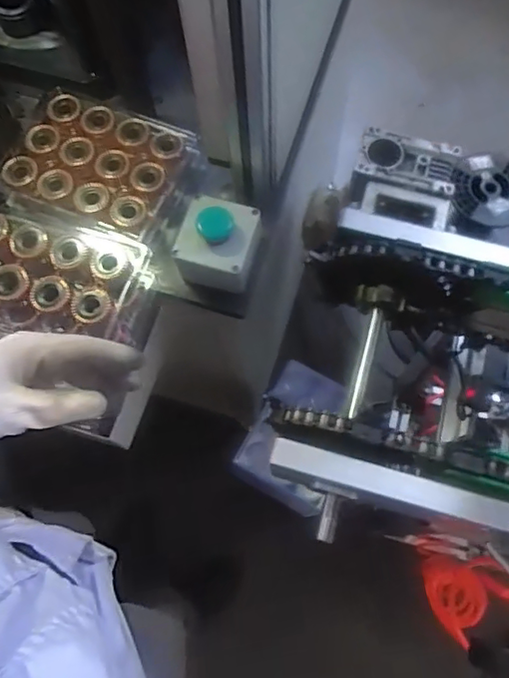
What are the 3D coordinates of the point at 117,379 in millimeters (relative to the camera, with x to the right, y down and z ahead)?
(-109, 31, 467)

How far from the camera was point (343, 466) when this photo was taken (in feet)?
1.80

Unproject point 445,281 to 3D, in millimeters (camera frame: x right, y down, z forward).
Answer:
(213, -65, 616)

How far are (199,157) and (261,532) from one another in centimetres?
79.1

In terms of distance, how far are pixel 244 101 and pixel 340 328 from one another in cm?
88.6

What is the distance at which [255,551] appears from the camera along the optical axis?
3.849 ft

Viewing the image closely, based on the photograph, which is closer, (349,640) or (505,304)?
(505,304)

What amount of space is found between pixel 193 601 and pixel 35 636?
852 mm

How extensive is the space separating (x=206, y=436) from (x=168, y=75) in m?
0.74

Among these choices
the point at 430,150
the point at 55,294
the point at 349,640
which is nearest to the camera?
the point at 55,294

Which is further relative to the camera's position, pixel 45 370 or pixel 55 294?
pixel 55 294

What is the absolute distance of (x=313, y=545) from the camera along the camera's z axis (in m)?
1.16

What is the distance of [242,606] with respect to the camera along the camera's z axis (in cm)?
113.5

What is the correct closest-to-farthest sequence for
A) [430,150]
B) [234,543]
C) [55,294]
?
[55,294] < [430,150] < [234,543]

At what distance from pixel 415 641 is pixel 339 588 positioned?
16.1 cm

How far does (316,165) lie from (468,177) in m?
0.48

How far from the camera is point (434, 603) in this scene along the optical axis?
833 millimetres

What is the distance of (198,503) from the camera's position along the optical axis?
47.48 inches

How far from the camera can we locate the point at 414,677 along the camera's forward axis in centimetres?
99.3

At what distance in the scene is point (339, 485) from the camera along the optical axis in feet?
1.86

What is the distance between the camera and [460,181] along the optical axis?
54.06 inches

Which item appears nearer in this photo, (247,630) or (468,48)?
(247,630)

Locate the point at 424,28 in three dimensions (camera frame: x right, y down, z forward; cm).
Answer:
(62.2, -113.8, 196.0)
